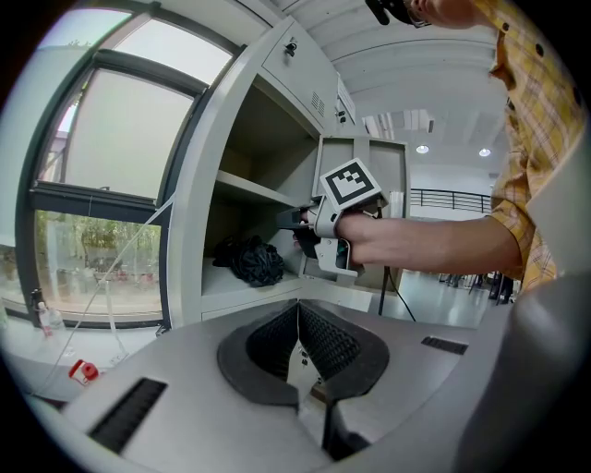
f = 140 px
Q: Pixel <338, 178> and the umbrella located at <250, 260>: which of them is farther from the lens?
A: The umbrella located at <250, 260>
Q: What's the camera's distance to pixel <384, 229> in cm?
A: About 16.7 cm
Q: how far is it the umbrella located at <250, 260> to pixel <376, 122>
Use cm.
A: About 521.9 cm
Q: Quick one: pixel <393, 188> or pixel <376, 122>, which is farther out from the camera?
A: Pixel <376, 122>
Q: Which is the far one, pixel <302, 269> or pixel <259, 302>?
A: Pixel <302, 269>
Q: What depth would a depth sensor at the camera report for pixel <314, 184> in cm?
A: About 36.9 cm
